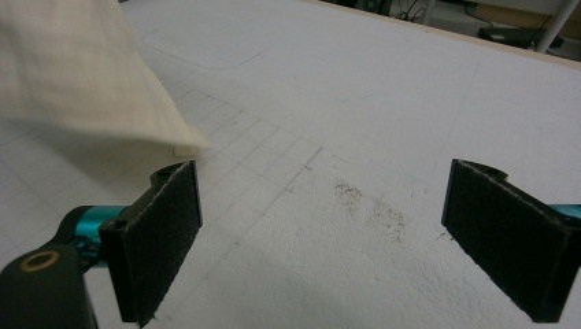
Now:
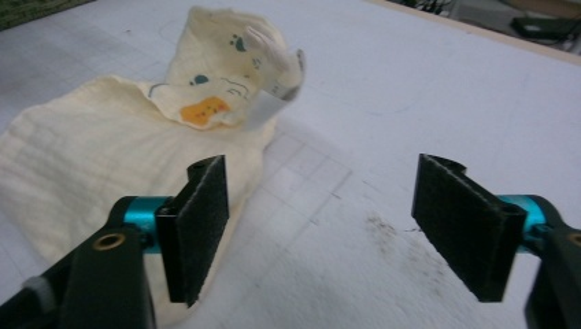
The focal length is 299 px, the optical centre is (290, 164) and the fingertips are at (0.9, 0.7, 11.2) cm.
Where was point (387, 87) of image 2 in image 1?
[353, 78]
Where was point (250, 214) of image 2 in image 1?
[229, 186]
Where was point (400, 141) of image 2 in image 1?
[365, 122]
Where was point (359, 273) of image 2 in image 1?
[329, 228]
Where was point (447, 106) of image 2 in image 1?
[407, 92]
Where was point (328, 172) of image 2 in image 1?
[300, 149]
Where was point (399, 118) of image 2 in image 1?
[364, 103]
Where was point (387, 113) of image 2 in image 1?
[353, 99]
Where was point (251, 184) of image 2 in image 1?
[230, 162]
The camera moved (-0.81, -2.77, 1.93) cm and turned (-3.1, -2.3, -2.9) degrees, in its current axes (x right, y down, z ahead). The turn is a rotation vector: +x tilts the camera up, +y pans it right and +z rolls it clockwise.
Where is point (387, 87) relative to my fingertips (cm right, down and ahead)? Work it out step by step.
Match in image 1: (353, 78)
Lens distortion: small
Corrected for the turn = (353, 78) rotated by (3.1, 2.3, 2.9) degrees = (372, 63)
Parallax in y = 63 − 87 = -24 px
Pixels from centre = 63 − 164 = -101 px
Depth = (focal length × move down − pixels from centre × move ahead) / parallax = (299 × (-2.77) − (-101) × 1.93) / (-24) = (-828.23 − (-194.93)) / (-24) = -633.3 / (-24) = 26.4 cm
Right of the camera = (x − centre x) × depth / focal length = (387 − 290) × 26.4 / 299 = 8.6 cm
Down from the camera = (y − centre y) × depth / focal length = (87 − 164) × 26.4 / 299 = -6.8 cm
From the fingertips = (right, down, depth) − fingertips = (8.6, -6.8, 26.4) − (0.9, 0.7, 11.2) = (7.7, -7.5, 15.2) cm
If I closed now, would that point be between the fingertips? no
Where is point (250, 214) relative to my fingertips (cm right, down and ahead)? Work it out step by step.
Match in image 1: (229, 186)
Lens distortion: small
Corrected for the turn = (229, 186) rotated by (3.1, 2.3, 2.9) degrees = (241, 167)
Parallax in y = 167 − 214 = -47 px
Pixels from centre = 167 − 164 = 3 px
Depth = (focal length × move down − pixels from centre × move ahead) / parallax = (299 × (-2.77) − 3 × 1.93) / (-47) = (-828.23 − 5.79) / (-47) = -834.02 / (-47) = 17.7 cm
Right of the camera = (x − centre x) × depth / focal length = (250 − 290) × 17.7 / 299 = -2.4 cm
Down from the camera = (y − centre y) × depth / focal length = (214 − 164) × 17.7 / 299 = 3.0 cm
From the fingertips = (right, down, depth) − fingertips = (-2.4, 3.0, 17.7) − (0.9, 0.7, 11.2) = (-3.3, 2.3, 6.5) cm
If I closed now, would that point be between the fingertips? no
